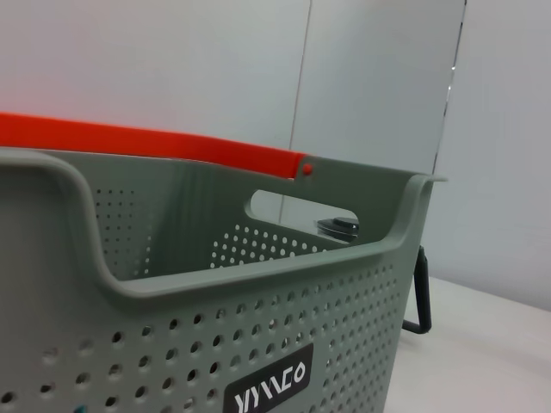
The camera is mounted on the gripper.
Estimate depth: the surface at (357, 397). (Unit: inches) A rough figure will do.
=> 12 in
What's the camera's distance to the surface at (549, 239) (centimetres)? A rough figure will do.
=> 84 cm
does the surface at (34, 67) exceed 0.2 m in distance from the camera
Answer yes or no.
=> Yes
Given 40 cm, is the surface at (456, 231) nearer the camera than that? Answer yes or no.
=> No
